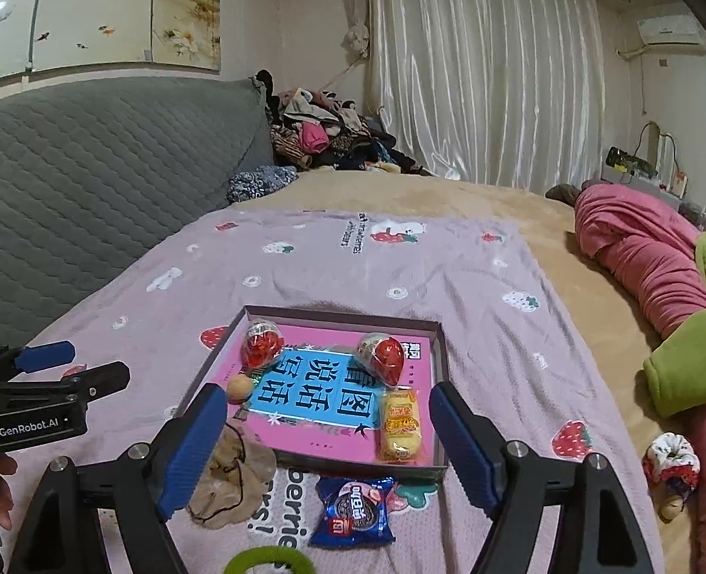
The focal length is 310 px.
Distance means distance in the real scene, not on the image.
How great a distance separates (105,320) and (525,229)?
115.0 centimetres

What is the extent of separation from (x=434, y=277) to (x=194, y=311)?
44.4 cm

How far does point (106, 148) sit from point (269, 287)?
0.660 metres

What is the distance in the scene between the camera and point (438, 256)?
26.23 inches

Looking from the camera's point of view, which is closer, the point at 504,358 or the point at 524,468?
the point at 524,468

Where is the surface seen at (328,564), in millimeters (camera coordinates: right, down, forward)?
(-16, 234, 183)

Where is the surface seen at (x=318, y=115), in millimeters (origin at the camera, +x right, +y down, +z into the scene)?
(-199, -1079, 1724)

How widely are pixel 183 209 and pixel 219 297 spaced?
0.608 metres

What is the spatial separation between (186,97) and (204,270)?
33.78 inches

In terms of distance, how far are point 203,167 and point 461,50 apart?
2151 millimetres

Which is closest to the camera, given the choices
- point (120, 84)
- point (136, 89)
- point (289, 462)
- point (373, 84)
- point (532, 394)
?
point (289, 462)

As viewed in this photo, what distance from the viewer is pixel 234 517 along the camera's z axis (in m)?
0.211

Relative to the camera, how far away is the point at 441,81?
1.957 meters

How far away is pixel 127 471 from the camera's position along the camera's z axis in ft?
0.182

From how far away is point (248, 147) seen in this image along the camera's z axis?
4.474ft

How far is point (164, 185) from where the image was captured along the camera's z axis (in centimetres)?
84.7

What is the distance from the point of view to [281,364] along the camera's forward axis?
407mm

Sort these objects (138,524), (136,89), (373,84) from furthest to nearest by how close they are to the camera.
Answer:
(373,84)
(136,89)
(138,524)

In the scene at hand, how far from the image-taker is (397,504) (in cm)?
24.0

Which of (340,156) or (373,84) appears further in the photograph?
(373,84)

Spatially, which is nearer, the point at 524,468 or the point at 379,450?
the point at 524,468

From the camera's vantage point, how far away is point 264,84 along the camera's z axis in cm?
151.1

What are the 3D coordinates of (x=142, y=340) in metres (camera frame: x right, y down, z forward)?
(-0.349, 0.085, 0.425)
